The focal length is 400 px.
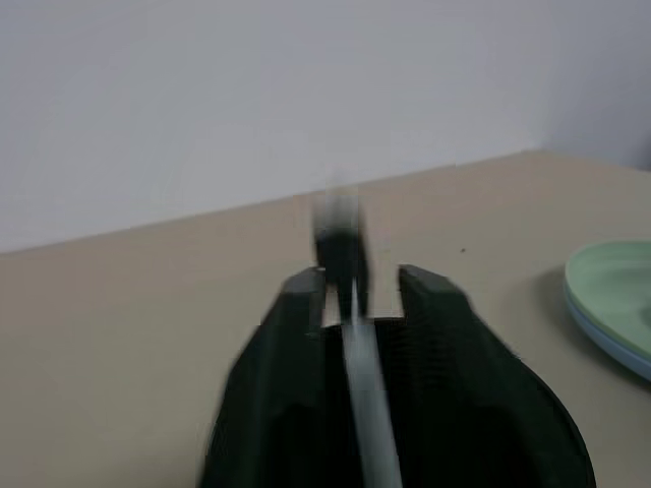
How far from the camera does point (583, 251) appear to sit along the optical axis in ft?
1.05

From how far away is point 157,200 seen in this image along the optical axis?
0.52 metres

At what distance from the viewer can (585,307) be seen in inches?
10.21

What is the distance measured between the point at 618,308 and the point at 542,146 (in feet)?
1.99

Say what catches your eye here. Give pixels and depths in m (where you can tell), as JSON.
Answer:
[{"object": "blurred white marker", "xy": [358, 375]}, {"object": "pale blue plate", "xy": [633, 359], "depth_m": 0.229}]

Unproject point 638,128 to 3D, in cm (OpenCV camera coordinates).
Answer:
(67.1, -25.3, 84.9)

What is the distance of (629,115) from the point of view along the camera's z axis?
0.83 m

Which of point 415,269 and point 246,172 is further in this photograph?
point 246,172

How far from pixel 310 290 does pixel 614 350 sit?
0.24 meters

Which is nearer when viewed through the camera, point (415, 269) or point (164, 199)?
point (415, 269)

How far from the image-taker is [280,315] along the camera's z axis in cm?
7.4

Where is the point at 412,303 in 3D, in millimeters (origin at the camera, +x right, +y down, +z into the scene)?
(17, 11, 80)

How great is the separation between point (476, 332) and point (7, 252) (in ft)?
1.75

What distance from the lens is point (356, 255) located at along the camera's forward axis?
0.330 ft

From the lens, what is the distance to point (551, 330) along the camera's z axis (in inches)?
10.79

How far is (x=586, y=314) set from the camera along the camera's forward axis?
258mm

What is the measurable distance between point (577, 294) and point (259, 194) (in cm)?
41.6
